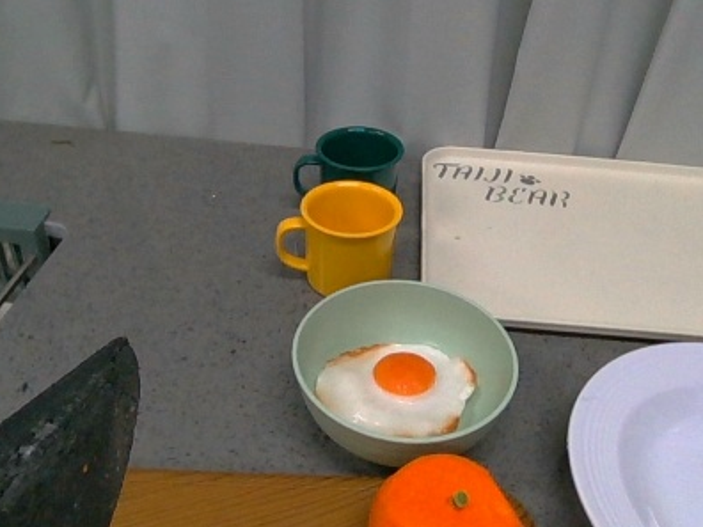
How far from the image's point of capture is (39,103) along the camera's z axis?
30.26 inches

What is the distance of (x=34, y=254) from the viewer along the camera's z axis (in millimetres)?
619

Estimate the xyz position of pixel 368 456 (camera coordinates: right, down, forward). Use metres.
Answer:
(0.010, 0.108, 0.400)

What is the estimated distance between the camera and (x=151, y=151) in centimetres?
74.2

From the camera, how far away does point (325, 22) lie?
0.688 m

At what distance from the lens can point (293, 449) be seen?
43.4 cm

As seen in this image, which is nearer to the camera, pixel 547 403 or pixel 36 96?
pixel 547 403

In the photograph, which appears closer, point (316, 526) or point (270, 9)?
point (316, 526)

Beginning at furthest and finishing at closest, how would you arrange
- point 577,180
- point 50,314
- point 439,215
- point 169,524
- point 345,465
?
point 577,180, point 439,215, point 50,314, point 345,465, point 169,524

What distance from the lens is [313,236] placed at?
52.3 cm

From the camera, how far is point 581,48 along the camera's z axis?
0.659 metres

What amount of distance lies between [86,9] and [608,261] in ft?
1.851

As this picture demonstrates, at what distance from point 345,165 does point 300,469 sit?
0.842ft

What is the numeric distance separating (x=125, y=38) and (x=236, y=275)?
31.0 cm

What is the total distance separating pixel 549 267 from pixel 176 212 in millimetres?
333

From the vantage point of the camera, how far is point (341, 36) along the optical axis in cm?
69.1

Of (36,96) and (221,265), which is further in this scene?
(36,96)

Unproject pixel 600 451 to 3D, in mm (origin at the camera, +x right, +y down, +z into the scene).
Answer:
(143, 108, 407)

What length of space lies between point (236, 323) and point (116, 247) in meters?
0.150

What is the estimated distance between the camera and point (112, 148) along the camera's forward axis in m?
0.743

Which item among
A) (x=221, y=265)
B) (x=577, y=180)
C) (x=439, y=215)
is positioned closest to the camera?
(x=221, y=265)

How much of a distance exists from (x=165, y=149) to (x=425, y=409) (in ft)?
1.452

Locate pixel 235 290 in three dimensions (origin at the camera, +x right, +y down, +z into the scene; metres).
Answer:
(-0.090, 0.020, 0.555)
